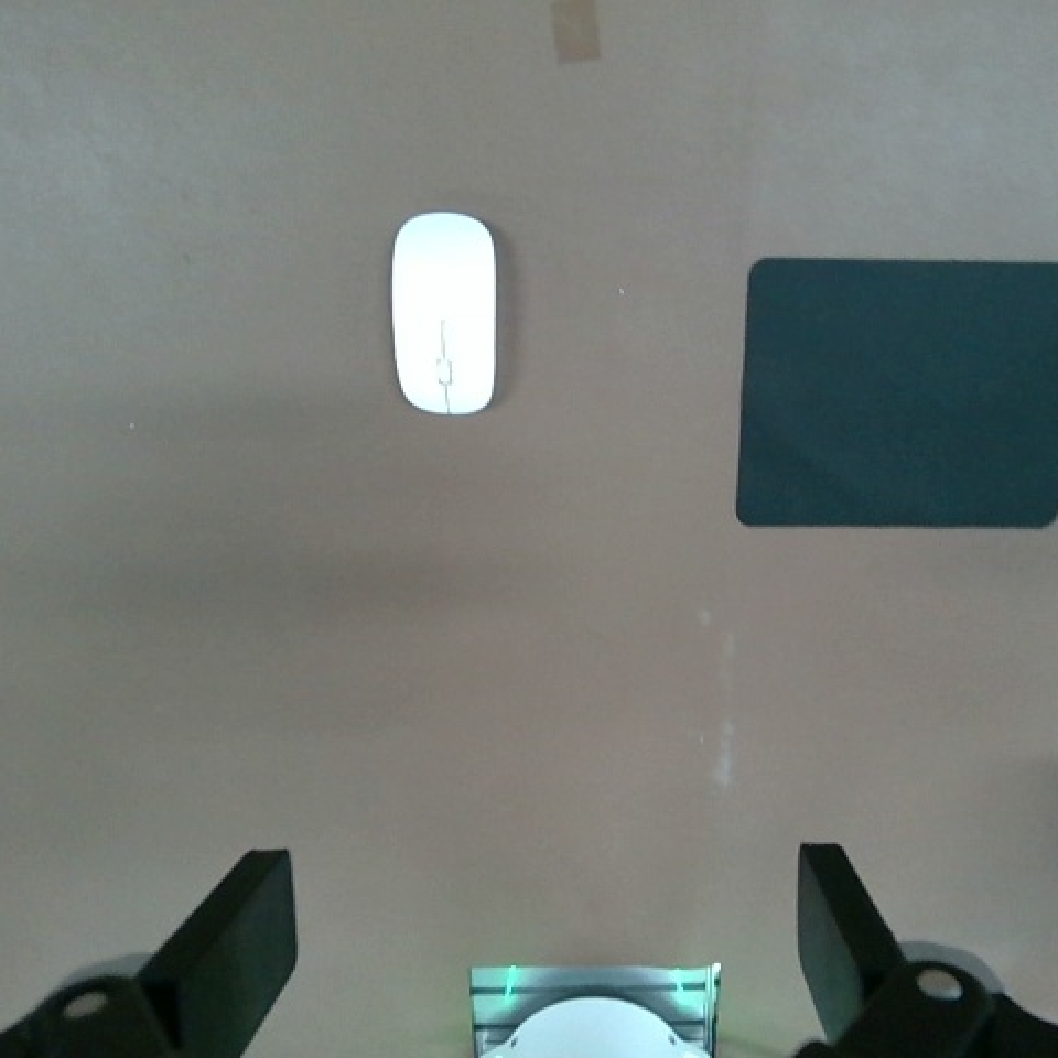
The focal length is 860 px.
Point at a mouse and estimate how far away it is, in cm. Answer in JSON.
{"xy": [444, 254], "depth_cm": 48.3}
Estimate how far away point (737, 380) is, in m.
0.514
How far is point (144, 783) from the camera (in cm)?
60.3
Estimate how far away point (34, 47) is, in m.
0.452
